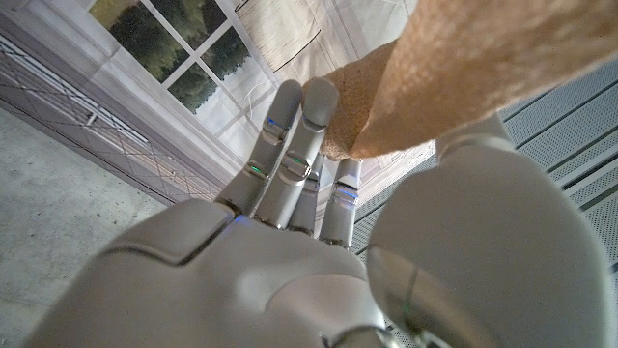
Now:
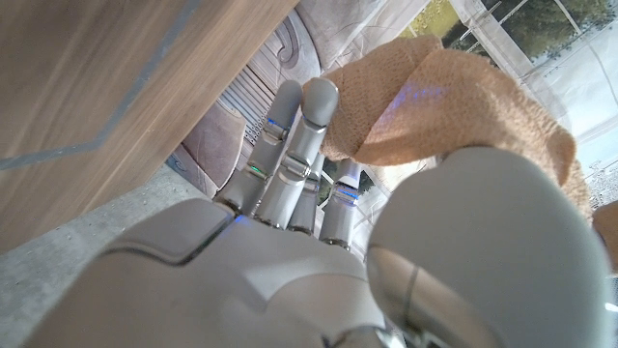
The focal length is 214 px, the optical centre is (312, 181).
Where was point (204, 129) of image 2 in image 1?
out of view
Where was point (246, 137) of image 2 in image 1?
out of view
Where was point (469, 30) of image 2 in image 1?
out of view
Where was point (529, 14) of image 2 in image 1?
out of view
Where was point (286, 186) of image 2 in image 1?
moved
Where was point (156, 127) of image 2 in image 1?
out of view
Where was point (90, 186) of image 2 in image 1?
out of view
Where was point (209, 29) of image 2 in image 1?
out of view
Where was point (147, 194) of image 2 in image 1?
out of view
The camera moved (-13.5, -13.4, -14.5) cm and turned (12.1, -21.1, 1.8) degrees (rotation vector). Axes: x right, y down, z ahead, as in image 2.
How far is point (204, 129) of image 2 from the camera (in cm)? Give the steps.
In image 1: out of view, so can't triangulate
Depth by eye ≈ 54.3 cm
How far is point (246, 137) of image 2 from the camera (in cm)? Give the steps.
In image 1: out of view, so can't triangulate
Depth by eye ≈ 57.2 cm
